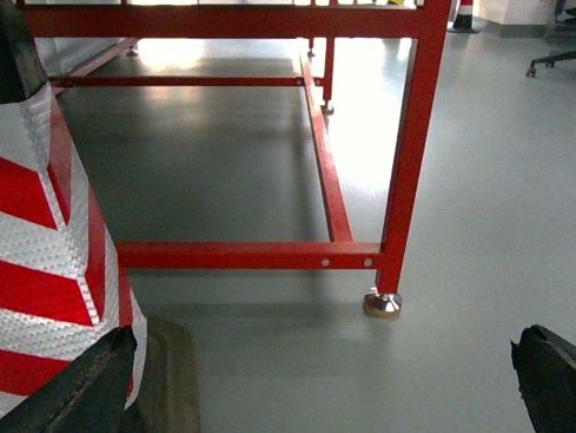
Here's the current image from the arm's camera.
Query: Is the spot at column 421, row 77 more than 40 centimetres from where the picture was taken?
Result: yes
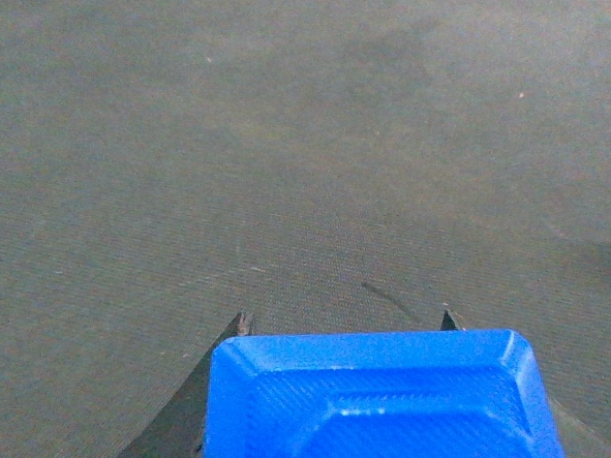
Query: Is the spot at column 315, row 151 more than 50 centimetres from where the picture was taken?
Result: no
